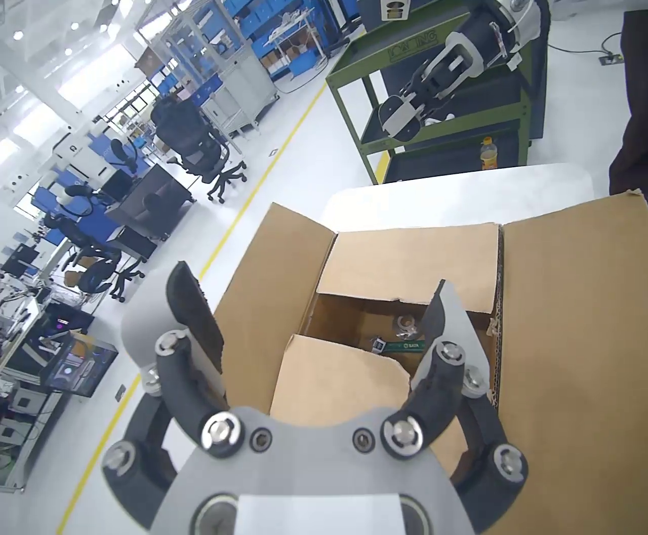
Which has the larger distance to the camera, the spot at pixel (415,260) or the bottle at (487,154)?

bottle at (487,154)

what depth is the spot at pixel (311,70) at
Give it in cm. Number only.

410.3

Depth reading at the spot at pixel (515,416)? Give it in cm. Number only.

18.6

In terms of distance to the camera, which is greater: the spot at pixel (395,76) or the spot at pixel (525,374)?

spot at pixel (395,76)

Could you check which is nearer to the camera, the spot at pixel (490,156) or the spot at pixel (162,233)?

spot at pixel (490,156)

